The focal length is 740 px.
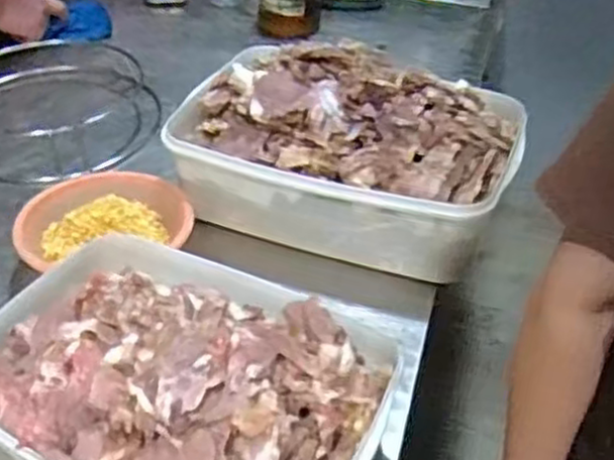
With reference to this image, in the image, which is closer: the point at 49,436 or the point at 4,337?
the point at 49,436

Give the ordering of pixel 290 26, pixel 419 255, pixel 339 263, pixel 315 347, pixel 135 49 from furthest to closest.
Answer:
pixel 290 26
pixel 135 49
pixel 339 263
pixel 419 255
pixel 315 347

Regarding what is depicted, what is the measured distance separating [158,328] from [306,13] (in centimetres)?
89.5

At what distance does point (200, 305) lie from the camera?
1.997ft

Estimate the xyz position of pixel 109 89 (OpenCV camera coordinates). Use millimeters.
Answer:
(-297, -212, 1119)

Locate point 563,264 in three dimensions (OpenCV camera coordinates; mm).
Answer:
(196, 27, 567)

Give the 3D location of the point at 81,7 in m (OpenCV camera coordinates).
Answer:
(-0.409, -0.403, 1.349)

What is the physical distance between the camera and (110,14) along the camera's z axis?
136.2 centimetres

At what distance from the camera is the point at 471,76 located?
1300 millimetres

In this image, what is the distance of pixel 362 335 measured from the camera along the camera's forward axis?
64.2cm

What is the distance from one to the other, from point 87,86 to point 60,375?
26.06 inches

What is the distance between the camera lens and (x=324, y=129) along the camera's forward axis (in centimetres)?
80.5

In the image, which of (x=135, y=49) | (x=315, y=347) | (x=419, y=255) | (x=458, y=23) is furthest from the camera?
(x=458, y=23)

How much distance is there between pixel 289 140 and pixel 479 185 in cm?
21.4

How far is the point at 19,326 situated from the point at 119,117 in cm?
51.6

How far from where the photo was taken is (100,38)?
125.3 cm

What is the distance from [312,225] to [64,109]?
1.608 ft

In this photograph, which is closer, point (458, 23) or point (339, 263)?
point (339, 263)

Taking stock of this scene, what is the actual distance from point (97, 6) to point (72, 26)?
111 millimetres

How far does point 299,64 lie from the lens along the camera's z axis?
845 mm

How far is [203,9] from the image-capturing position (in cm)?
142.8

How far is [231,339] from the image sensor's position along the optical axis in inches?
21.90

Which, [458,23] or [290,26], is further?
[458,23]
